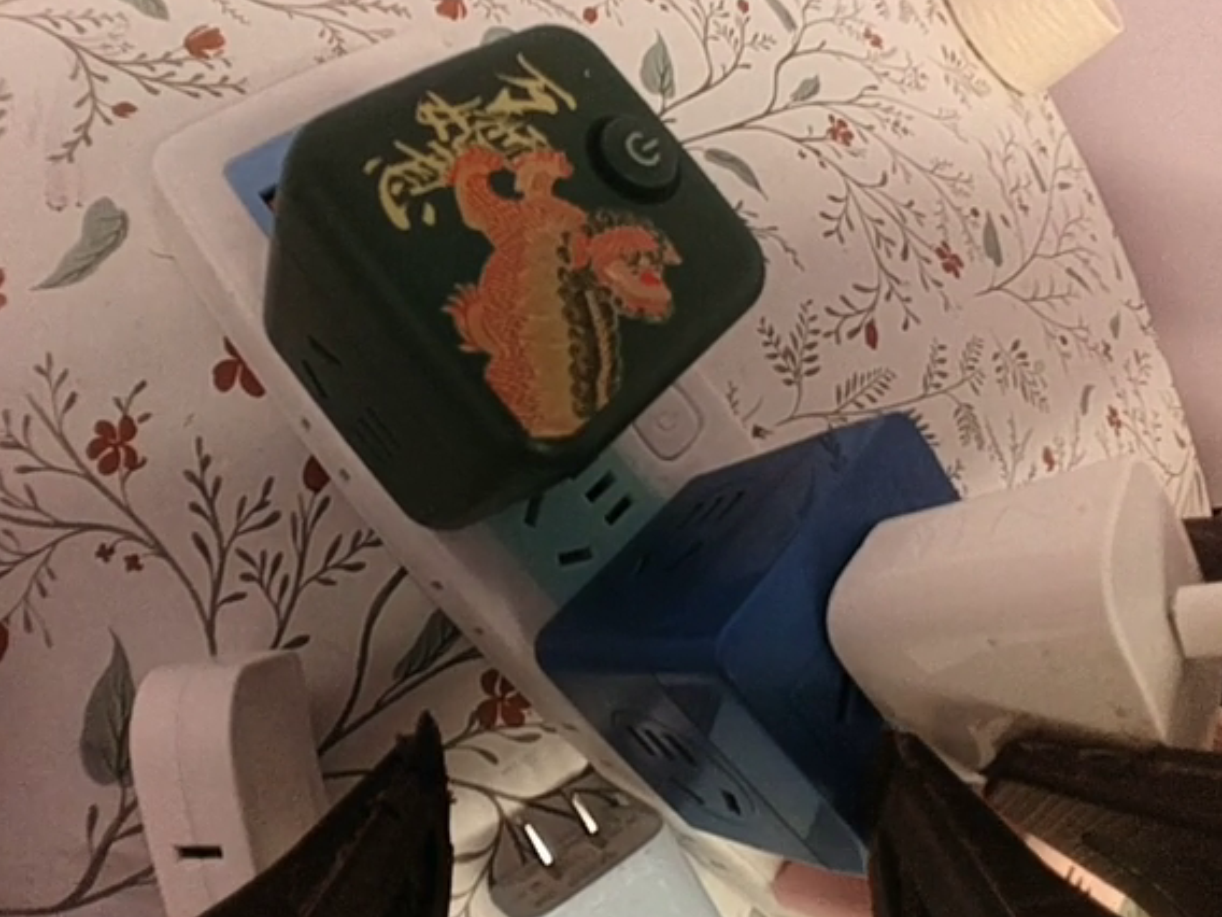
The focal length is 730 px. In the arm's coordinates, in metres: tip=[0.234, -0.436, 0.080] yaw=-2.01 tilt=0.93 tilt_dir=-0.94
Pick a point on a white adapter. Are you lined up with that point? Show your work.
White adapter: at (1042, 605)
Spot straight below the gripper: (484, 722)
Error right in the image ≈ 0.015 m
Error up in the image ≈ 0.019 m
Image right, in the arm's axes = (cos(yaw), sin(yaw)) = (cos(-2.01), sin(-2.01)) = (-0.425, -0.905)
Image up, in the arm's axes = (-sin(yaw), cos(yaw)) = (0.905, -0.425)
Move = error right * image right + error up * image up = 0.015 * (-0.425, -0.905) + 0.019 * (0.905, -0.425) = (0.011, -0.022) m
New position = tip + move = (0.234, -0.436) + (0.011, -0.022) = (0.245, -0.458) m
Length of the move = sqrt(0.011^2 + (-0.022)^2) = 0.025 m
Lined up (within 0.02 m)? 0.025 >= 0.02, so no
